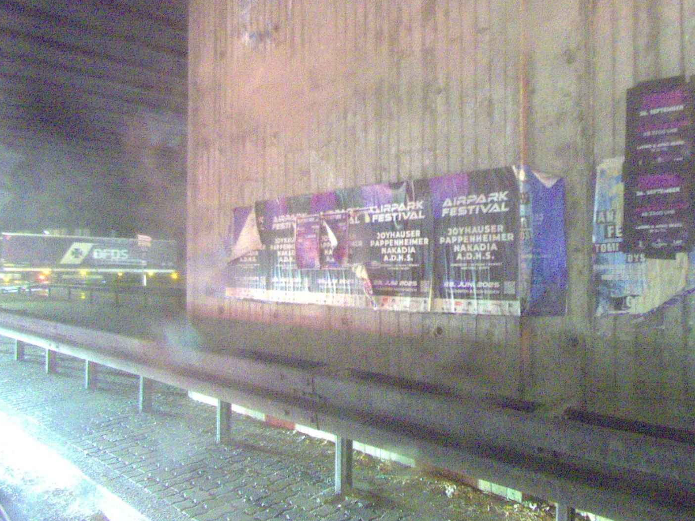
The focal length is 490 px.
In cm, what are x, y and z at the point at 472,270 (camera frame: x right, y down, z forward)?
(75, 6, 289)

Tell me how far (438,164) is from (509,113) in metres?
0.53

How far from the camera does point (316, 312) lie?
12.5 ft

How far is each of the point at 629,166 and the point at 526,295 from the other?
824 millimetres

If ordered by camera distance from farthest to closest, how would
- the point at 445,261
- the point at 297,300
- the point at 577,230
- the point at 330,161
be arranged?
the point at 297,300, the point at 330,161, the point at 445,261, the point at 577,230

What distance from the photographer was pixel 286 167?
13.5 feet

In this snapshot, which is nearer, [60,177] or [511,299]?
[511,299]

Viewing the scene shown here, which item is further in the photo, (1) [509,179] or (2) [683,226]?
(1) [509,179]

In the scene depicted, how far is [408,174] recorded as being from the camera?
3.23 m

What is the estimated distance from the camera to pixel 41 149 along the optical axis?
16151mm

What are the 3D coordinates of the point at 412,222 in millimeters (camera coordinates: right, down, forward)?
(434, -241, 3212)

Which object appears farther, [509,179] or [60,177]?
[60,177]

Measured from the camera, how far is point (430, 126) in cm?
311

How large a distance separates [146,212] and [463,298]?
3413cm

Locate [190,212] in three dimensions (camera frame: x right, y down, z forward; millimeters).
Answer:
(-1594, -477, 5188)

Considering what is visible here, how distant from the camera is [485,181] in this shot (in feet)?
9.34

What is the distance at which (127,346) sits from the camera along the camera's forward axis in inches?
349

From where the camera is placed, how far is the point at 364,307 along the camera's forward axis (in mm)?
3482

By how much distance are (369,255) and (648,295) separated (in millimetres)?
1792

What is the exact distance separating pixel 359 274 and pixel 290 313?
82 cm

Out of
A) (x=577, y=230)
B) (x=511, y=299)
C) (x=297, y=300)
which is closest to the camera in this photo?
(x=577, y=230)

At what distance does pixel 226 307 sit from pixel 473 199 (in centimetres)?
269

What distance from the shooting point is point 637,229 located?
2.28 meters
